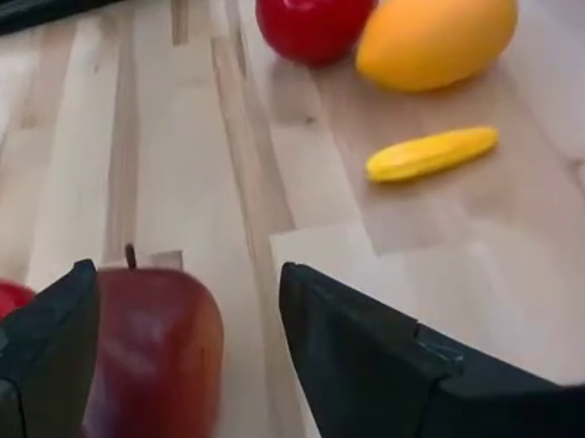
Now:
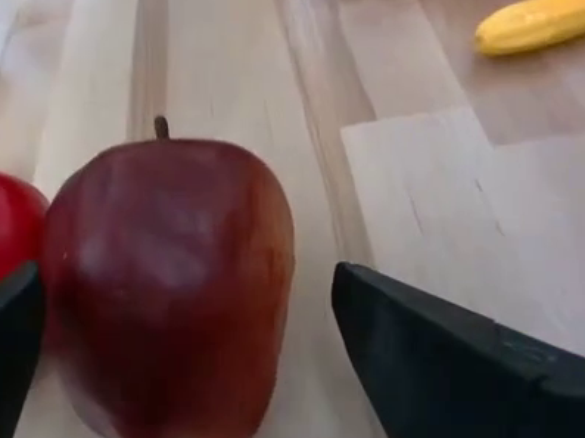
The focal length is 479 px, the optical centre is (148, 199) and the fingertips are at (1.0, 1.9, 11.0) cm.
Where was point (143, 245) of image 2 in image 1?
[116, 352]
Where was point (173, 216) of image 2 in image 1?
[136, 329]
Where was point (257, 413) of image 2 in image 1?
out of view
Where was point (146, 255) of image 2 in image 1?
[118, 359]
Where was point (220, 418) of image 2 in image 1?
out of view
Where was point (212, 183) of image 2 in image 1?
[164, 305]
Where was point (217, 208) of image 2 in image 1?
[166, 325]
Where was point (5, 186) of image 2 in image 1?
[14, 297]
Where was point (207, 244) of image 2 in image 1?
[158, 350]
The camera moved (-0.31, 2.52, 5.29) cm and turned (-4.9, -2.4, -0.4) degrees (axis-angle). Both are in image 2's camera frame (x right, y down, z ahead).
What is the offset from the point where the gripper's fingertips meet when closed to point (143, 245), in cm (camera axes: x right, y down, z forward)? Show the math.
Same point in image 1: (116, 352)
Lens distortion: small
Corrected for the turn = (116, 352) rotated by (4.9, 2.4, 0.4) degrees = (136, 308)
Disparity in y = 308 - 245 = 63 px
Pixels from centre = 308 - 199 = 109 px
Depth = (focal length × move down - pixels from centre × move ahead) / disparity = (479 × 2.52 - 109 × 5.29) / 63 = (1207.08 - 576.61) / 63 = 630.47 / 63 = 10.0 cm
Right of the camera = (x - centre x) × depth / focal length = (143 - 148) × 10.0 / 479 = -0.1 cm
Down from the camera = (y - centre y) × depth / focal length = (245 - 199) × 10.0 / 479 = 1.0 cm
Offset = (right, down, depth) - fingertips = (-0.1, 1.0, 10.0) - (1.0, 1.9, 11.0) = (-1.1, -0.9, -1.0) cm
Between the fingers? maybe
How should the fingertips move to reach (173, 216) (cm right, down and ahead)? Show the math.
Same point in image 1: (136, 329)
Lens distortion: small
Corrected for the turn = (136, 329) rotated by (4.9, 2.4, 0.4) degrees = (155, 286)
Disparity in y = 286 - 216 = 70 px
Pixels from centre = 286 - 199 = 87 px
Depth = (focal length × move down - pixels from centre × move ahead) / disparity = (479 × 2.52 - 87 × 5.29) / 70 = (1207.08 - 460.23) / 70 = 746.85 / 70 = 10.7 cm
Right of the camera = (x - centre x) × depth / focal length = (173 - 148) × 10.7 / 479 = 0.6 cm
Down from the camera = (y - centre y) × depth / focal length = (216 - 199) × 10.7 / 479 = 0.4 cm
Offset = (right, down, depth) - fingertips = (0.6, 0.4, 10.7) - (1.0, 1.9, 11.0) = (-0.4, -1.5, -0.3) cm
Between the fingers? maybe
